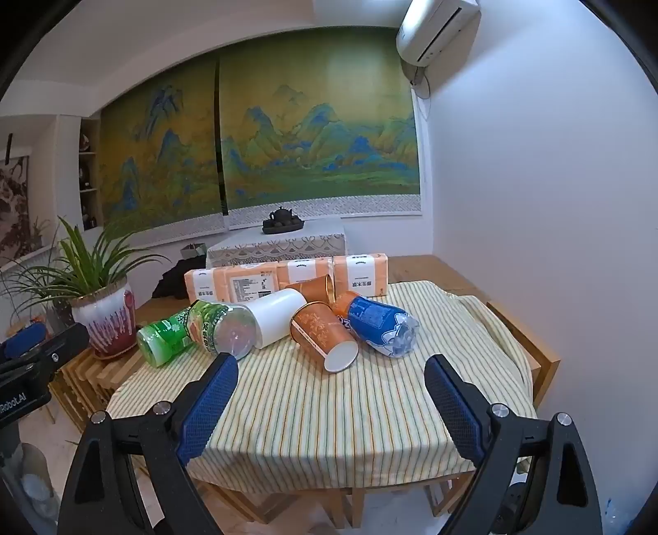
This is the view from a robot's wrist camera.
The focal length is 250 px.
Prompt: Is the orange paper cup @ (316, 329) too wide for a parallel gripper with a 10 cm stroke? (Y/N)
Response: N

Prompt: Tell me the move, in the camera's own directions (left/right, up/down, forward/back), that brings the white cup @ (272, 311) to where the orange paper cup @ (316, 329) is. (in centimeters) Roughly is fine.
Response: 7 cm to the right, then 2 cm down, then 5 cm back

